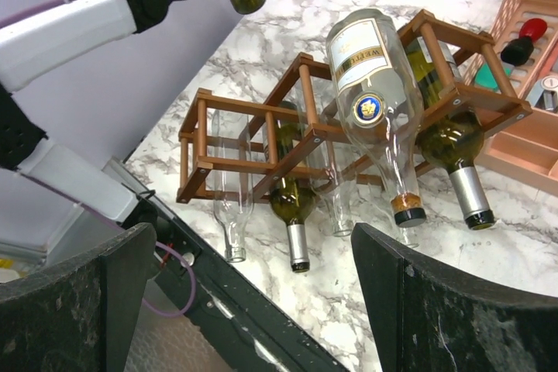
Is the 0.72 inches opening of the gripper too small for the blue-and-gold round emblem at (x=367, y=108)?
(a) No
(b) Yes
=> b
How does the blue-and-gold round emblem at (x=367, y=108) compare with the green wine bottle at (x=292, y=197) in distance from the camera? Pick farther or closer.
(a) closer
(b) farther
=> a
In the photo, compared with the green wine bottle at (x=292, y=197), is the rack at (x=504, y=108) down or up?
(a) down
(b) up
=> b
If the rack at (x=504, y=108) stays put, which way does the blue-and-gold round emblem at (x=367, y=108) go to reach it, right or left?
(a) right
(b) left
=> a
